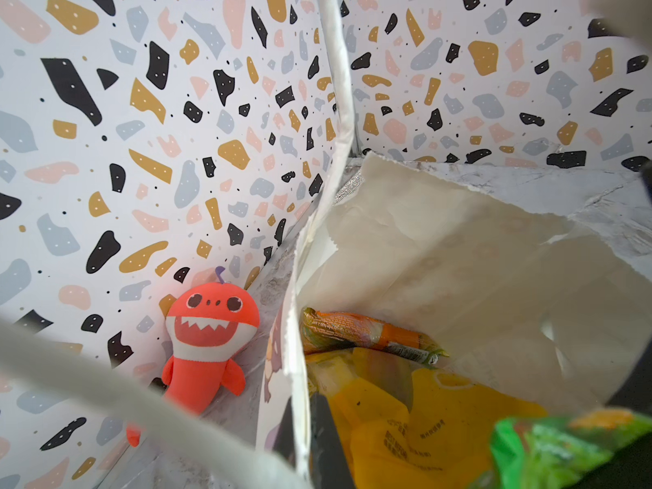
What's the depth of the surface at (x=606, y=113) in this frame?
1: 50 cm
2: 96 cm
1
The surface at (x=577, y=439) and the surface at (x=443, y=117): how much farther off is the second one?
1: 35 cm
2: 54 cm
2
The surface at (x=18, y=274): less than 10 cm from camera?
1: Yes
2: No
2
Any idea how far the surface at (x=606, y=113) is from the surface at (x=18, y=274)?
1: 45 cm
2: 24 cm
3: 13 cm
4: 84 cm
4
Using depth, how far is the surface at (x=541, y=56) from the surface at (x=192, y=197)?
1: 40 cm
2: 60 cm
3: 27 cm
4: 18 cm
2
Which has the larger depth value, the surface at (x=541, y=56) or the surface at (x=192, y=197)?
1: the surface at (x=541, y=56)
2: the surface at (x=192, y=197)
1
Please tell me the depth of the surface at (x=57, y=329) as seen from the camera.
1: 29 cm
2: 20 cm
1
